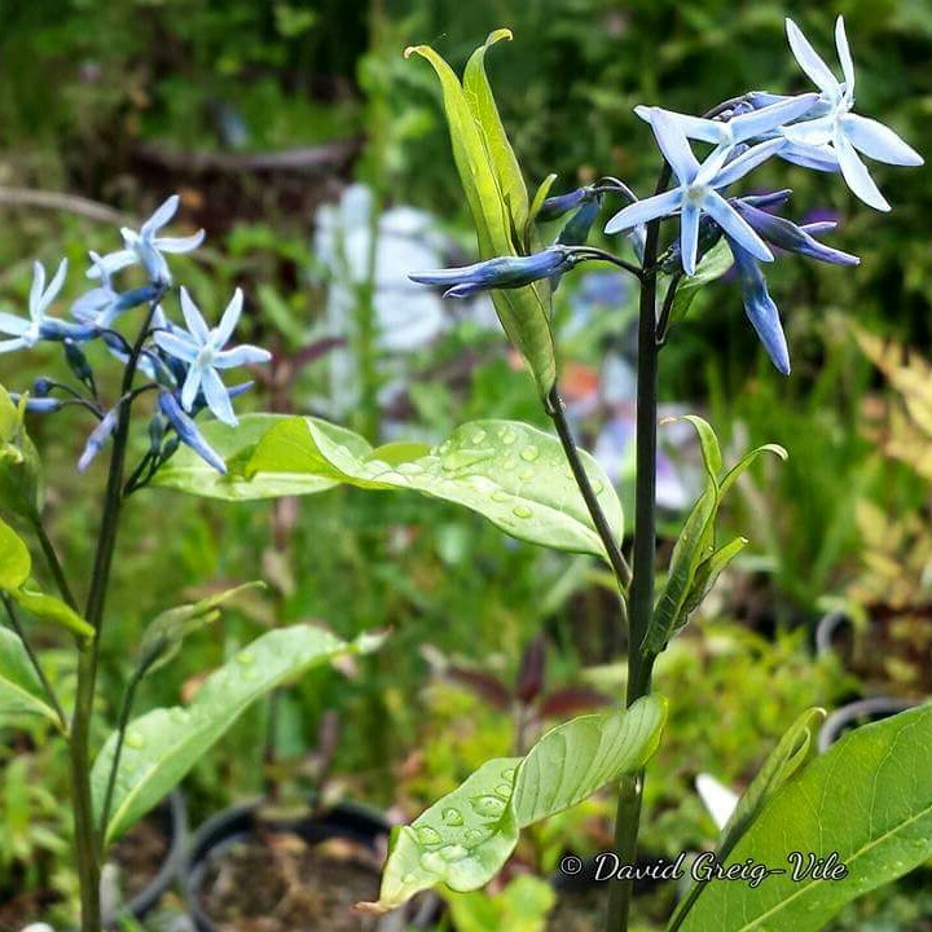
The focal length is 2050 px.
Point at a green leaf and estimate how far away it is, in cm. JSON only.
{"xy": [460, 475], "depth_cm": 47.5}
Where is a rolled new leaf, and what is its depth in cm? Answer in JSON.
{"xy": [496, 201], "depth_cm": 43.9}
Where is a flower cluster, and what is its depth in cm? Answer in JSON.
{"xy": [711, 184], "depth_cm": 41.6}
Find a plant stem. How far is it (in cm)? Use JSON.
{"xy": [642, 570], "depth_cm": 45.9}
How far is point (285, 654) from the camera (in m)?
0.59
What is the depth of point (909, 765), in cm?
46.4
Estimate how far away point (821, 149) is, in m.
0.42
